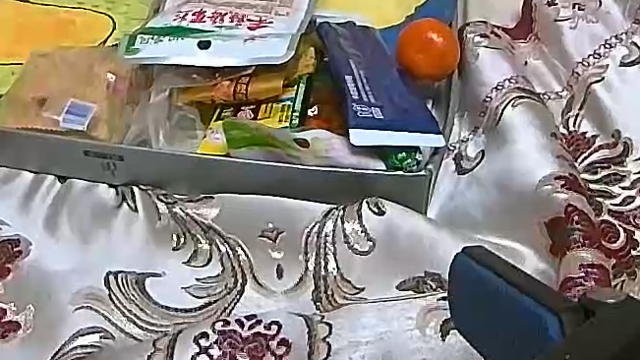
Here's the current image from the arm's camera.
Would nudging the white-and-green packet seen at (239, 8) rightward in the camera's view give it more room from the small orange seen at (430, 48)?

No.

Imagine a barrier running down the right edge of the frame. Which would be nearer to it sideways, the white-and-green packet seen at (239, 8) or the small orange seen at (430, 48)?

The small orange.

